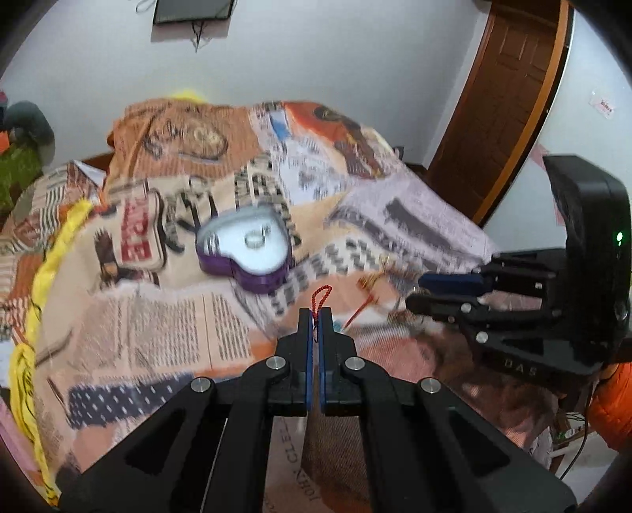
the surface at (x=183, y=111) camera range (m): 0.451
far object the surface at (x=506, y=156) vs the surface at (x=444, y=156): surface at (x=444, y=156)
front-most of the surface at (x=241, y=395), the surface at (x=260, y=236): surface at (x=241, y=395)
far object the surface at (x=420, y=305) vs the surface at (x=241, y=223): surface at (x=241, y=223)
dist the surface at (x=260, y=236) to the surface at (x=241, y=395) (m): 0.204
